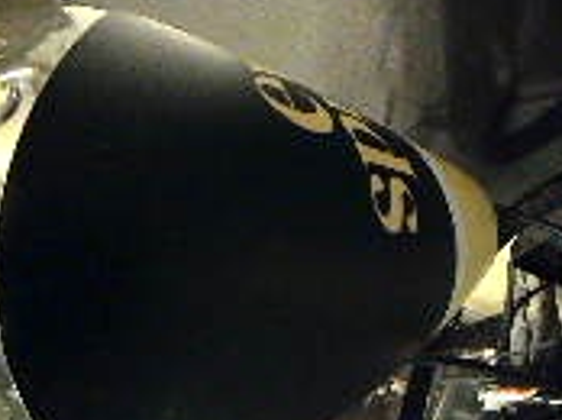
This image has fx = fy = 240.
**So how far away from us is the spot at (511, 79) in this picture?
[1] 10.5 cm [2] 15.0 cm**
1

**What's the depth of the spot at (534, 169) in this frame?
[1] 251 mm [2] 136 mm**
2

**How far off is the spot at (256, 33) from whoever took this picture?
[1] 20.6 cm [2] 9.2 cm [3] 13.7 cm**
1

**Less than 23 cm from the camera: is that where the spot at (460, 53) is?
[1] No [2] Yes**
2

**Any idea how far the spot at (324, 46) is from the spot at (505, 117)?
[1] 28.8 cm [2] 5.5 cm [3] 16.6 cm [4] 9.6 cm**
3

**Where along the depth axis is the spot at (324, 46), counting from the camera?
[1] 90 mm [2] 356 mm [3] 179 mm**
3

